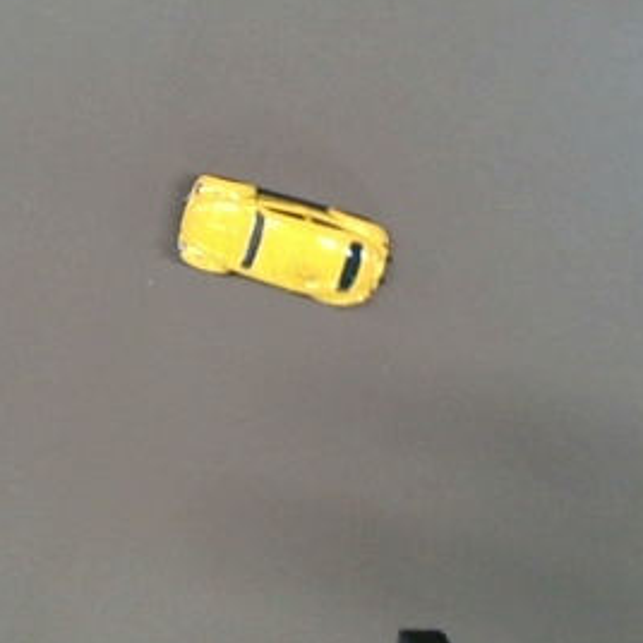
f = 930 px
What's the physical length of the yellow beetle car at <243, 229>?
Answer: It's about 10.5 cm long.
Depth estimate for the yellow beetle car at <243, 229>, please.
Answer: I'd estimate 45.2 cm.
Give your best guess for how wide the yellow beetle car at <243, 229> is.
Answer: 4.3 cm
